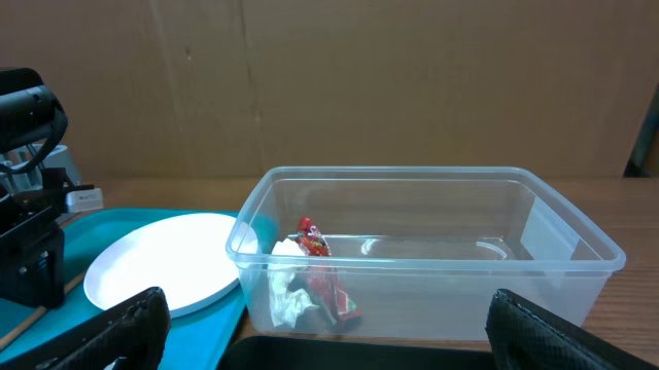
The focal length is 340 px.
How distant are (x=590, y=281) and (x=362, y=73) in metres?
0.415

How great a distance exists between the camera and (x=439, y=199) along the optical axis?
16.34 inches

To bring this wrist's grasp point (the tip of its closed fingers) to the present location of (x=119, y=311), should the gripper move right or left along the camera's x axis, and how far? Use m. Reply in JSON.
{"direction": "left", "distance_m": 0.047}

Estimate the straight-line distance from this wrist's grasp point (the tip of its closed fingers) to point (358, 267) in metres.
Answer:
0.163

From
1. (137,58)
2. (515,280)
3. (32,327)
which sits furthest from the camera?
(137,58)

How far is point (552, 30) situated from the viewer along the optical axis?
19.49 inches

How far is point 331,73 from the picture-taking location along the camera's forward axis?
54.9cm

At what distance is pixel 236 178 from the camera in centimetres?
64.4

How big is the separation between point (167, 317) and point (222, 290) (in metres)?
0.262

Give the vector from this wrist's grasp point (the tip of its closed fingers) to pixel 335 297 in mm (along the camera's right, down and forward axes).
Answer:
(7, 60, 182)

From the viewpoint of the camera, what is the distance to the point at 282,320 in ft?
0.991

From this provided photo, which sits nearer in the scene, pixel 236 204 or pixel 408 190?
pixel 408 190

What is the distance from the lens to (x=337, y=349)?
247mm

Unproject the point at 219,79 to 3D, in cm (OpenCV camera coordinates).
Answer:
(-18.1, -17.7, 56.6)

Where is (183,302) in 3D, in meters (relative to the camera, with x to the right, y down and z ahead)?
(-0.145, 0.121, 0.337)

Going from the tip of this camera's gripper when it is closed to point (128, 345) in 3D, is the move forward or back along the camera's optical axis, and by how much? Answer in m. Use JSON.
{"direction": "back", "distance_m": 0.018}

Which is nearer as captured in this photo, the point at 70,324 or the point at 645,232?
the point at 70,324

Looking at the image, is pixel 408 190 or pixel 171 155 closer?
pixel 408 190

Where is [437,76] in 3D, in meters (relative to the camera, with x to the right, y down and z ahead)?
(0.179, -0.173, 0.538)

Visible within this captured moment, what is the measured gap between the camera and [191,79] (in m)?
0.570

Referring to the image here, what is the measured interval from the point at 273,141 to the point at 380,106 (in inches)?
7.89

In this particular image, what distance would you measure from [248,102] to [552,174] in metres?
0.555

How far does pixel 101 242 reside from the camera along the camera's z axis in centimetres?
45.1

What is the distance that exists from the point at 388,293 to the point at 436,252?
166mm

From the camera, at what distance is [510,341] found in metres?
0.084

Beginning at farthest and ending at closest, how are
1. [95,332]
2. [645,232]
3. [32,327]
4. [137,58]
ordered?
1. [137,58]
2. [645,232]
3. [32,327]
4. [95,332]

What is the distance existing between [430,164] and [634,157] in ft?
1.153
